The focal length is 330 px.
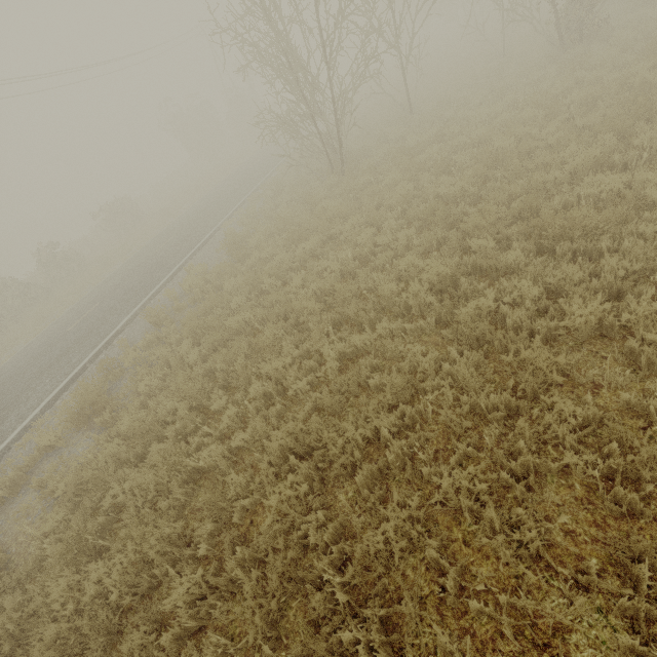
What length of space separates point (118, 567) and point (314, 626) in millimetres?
2566

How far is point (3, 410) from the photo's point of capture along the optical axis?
991 centimetres

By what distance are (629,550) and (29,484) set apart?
9.91 metres

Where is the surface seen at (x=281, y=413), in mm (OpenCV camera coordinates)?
(-792, 1436, 5570)

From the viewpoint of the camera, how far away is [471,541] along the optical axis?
10.8ft

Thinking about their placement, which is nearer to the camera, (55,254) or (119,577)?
(119,577)

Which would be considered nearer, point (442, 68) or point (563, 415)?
point (563, 415)

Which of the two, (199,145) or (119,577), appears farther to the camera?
(199,145)

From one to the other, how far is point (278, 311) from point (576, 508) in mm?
5945

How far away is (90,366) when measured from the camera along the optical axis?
33.3ft

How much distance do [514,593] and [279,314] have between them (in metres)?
5.96

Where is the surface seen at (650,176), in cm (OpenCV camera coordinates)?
(538, -255, 549)

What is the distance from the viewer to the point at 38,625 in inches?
165

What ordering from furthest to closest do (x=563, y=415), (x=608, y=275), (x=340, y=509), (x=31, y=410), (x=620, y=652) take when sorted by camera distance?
(x=31, y=410)
(x=608, y=275)
(x=340, y=509)
(x=563, y=415)
(x=620, y=652)

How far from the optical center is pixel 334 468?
13.5 feet

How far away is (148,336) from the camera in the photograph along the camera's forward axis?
9109mm

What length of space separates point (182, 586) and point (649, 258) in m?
7.42

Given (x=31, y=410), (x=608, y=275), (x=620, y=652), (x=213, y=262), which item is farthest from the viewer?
(x=213, y=262)

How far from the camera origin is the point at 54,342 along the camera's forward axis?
1273 cm

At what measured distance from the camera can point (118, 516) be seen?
5438 millimetres

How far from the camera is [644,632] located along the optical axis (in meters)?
2.45

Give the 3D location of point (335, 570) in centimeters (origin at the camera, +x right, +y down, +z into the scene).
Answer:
(7, 254, 345)

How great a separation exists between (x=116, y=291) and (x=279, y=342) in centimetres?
1164
